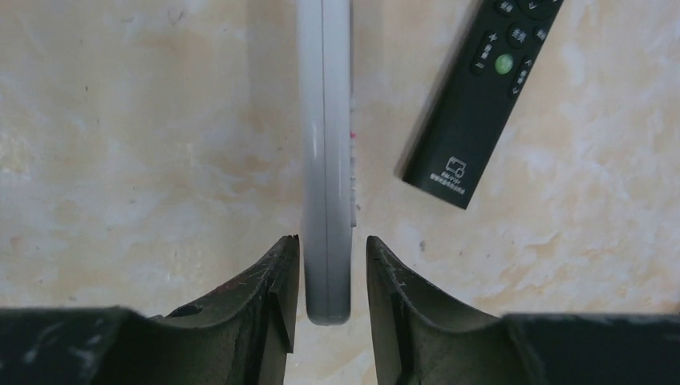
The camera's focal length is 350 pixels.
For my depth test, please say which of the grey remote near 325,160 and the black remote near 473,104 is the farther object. black remote
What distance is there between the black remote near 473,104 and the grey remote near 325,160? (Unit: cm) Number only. 10
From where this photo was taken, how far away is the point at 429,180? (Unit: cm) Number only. 17
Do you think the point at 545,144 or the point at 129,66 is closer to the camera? point at 129,66
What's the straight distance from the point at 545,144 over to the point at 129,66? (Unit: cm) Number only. 21
